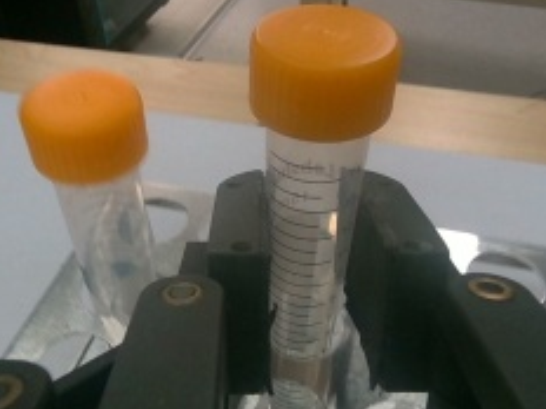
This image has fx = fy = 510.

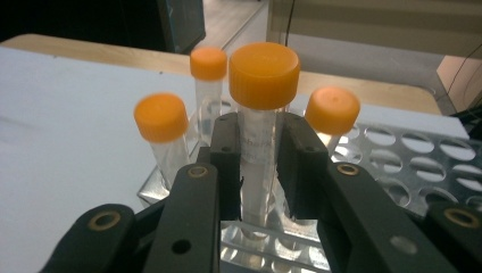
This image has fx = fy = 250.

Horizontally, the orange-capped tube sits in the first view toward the left.
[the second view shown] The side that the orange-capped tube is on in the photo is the left.
